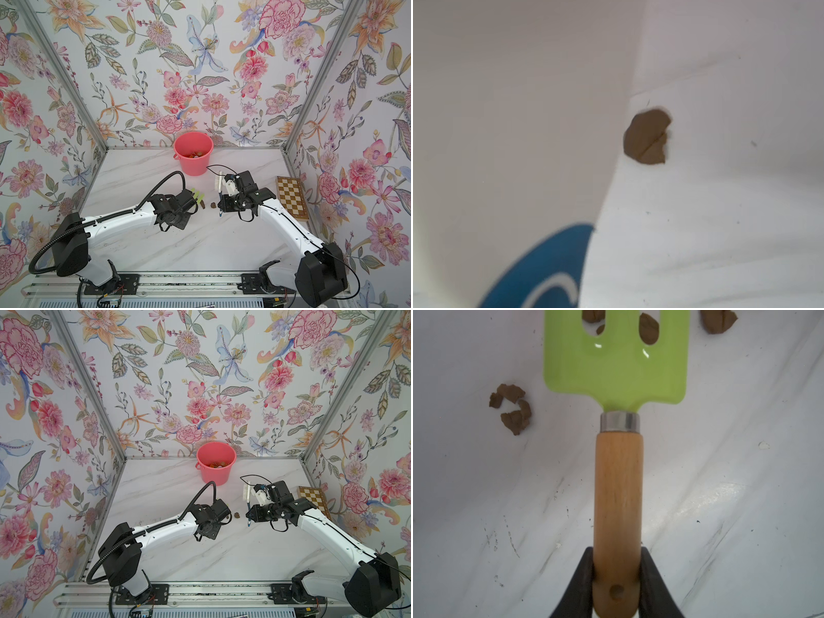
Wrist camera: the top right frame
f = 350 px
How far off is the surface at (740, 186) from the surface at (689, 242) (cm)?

About 4.2 cm.

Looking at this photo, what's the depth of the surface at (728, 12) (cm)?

About 22.7 cm.

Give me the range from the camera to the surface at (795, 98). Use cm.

About 21.4 cm.

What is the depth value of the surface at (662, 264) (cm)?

About 22.2 cm.

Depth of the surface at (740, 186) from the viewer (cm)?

About 21.6 cm.

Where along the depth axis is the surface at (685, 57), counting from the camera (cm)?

About 23.1 cm.

